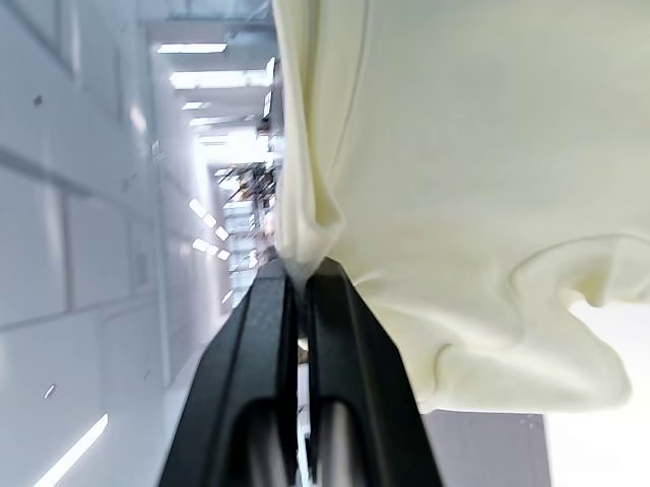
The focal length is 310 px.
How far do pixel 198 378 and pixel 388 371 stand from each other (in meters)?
0.036

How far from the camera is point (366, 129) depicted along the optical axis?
98mm

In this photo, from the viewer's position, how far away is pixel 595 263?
0.160 metres

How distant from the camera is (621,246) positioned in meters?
0.161

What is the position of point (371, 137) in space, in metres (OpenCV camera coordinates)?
(0.015, -0.039, 0.100)

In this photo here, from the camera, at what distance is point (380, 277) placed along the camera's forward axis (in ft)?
0.374

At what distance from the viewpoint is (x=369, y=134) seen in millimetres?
99

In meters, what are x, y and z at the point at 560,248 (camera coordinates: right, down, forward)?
(0.118, -0.005, 0.154)

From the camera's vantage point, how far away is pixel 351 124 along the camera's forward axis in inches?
3.73

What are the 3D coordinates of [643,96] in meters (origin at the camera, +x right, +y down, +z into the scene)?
(0.162, -0.081, 0.152)

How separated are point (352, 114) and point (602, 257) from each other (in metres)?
0.158

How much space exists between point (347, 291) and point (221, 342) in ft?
0.095

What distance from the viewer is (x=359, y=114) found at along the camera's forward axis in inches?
3.77

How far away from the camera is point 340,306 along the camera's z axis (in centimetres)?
6.8

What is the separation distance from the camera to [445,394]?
13.6cm
